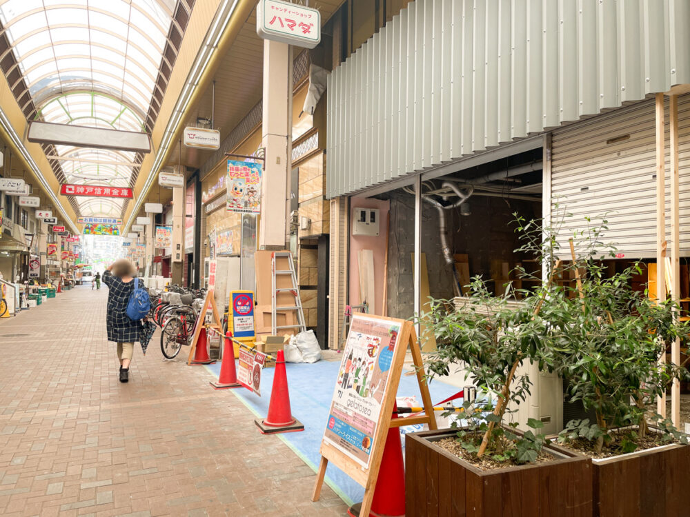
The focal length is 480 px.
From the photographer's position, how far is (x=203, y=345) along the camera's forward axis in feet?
27.8

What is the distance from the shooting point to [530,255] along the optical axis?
32.1 feet

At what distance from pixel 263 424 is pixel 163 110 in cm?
1476

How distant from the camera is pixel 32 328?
1308cm

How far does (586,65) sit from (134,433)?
552 cm

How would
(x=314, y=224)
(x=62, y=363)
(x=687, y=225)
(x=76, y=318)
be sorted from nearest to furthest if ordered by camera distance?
(x=687, y=225)
(x=62, y=363)
(x=314, y=224)
(x=76, y=318)

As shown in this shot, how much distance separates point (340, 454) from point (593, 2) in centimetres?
444

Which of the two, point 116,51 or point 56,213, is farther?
point 56,213

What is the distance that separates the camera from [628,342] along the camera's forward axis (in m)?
2.30

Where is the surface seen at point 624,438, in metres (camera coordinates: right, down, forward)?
(1.45, 0.93, 2.47)

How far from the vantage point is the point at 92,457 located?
13.3 feet

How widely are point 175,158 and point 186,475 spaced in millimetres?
17869

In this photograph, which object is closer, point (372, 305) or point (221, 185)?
point (372, 305)

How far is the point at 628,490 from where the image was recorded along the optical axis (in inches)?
90.7

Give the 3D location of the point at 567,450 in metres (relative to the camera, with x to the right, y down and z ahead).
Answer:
(1.09, 0.94, 2.33)

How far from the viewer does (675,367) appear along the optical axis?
2.74m

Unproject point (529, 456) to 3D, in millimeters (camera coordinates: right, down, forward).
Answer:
(859, 923, 2219)

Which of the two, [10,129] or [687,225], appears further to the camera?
[10,129]

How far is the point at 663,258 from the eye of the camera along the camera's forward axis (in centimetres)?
374

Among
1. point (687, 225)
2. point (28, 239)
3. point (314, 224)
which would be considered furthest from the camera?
point (28, 239)

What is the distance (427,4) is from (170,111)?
10.8 m

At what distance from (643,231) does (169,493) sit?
171 inches

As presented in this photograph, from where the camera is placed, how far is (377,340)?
2963 millimetres
